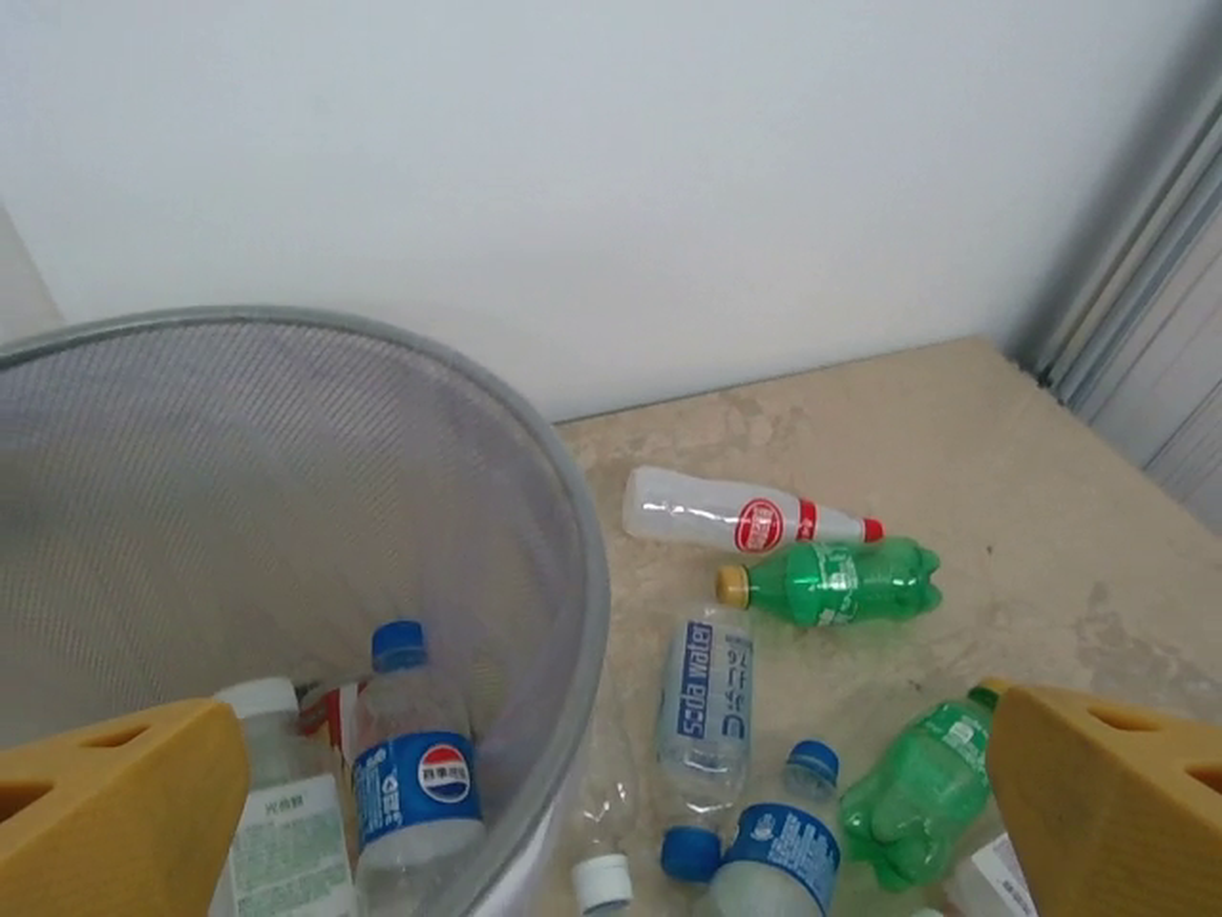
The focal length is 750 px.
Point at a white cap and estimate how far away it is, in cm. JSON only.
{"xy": [600, 879], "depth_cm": 38.0}
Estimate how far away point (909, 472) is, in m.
0.68
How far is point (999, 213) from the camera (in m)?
0.73
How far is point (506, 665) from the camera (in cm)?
33.4
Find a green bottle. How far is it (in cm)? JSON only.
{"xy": [816, 583], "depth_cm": 51.3}
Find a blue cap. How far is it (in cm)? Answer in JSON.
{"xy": [690, 849], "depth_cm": 39.7}
